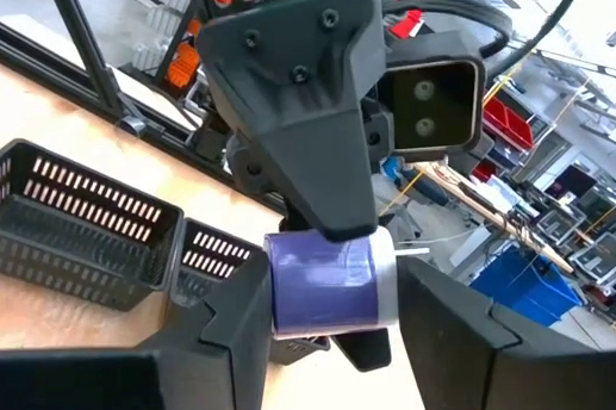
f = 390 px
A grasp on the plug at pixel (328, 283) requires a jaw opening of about 3 centimeters.
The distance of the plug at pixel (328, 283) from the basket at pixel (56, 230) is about 33 centimeters.
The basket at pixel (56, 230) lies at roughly 33 centimeters from the camera.
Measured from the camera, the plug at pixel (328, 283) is 8 centimeters away.
